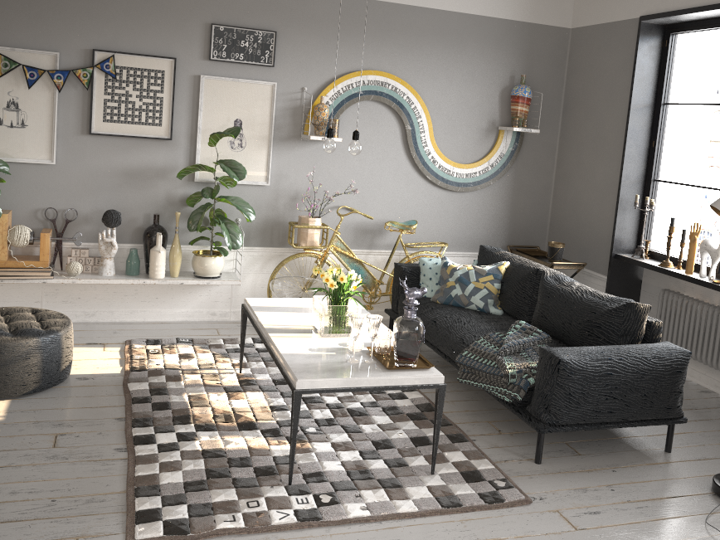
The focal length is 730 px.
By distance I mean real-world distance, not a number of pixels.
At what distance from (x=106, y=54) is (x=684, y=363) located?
427 centimetres

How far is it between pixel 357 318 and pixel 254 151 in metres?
2.58

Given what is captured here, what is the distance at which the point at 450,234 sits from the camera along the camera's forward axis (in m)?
6.35

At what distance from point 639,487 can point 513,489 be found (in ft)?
2.20

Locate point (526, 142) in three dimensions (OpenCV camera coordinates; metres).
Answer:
(1.47, -1.13, 6.39)

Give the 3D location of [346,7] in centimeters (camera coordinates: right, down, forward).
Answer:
(-11, -207, 565)

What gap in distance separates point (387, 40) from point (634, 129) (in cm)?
206

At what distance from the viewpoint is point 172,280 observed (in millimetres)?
5399

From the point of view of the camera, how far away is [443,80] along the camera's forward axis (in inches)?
237

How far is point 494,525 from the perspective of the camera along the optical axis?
127 inches

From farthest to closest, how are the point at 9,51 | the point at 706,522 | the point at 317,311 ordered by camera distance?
the point at 9,51, the point at 317,311, the point at 706,522

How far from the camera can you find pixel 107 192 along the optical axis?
17.8 ft

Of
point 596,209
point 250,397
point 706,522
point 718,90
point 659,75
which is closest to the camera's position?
point 706,522

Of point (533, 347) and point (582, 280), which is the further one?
point (582, 280)

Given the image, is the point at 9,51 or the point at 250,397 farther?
the point at 9,51

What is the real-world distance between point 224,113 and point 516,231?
9.10ft

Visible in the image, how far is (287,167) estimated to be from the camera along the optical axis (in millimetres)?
5781

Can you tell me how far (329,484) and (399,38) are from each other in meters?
3.77

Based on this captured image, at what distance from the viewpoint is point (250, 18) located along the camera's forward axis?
214 inches

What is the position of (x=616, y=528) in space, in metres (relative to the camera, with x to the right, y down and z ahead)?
(1.11, 1.12, 3.27)

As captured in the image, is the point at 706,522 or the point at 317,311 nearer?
the point at 706,522

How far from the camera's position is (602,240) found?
591 centimetres

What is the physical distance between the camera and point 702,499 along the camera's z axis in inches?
142
